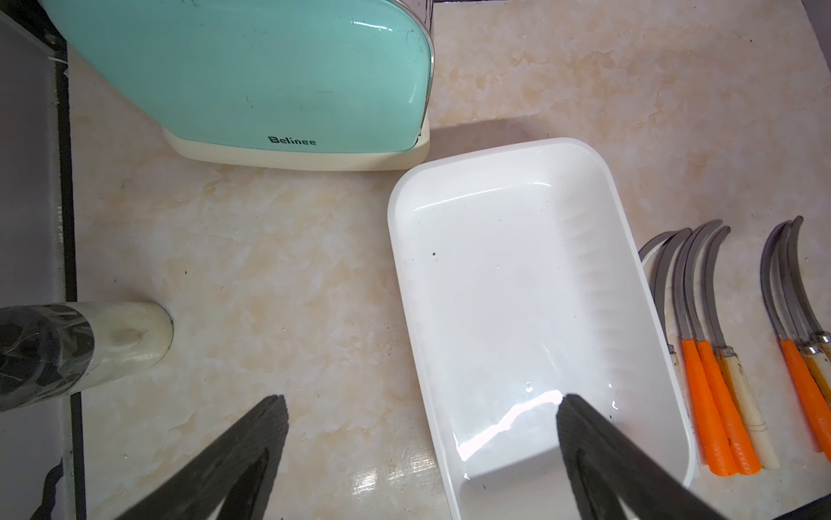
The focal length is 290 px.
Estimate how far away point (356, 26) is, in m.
0.18
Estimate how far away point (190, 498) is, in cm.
6.1
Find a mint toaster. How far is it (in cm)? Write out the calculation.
Position in the image: (251, 72)
Endpoints: (113, 85), (431, 85)
Size in pixels = 431 - 113 = 318 px
Actual size ≈ 23.5 cm
Distance from the camera = focal length * actual size / size in pixels = 290 * 23.5 / 318 = 21.4 cm
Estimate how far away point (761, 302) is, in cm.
40.5
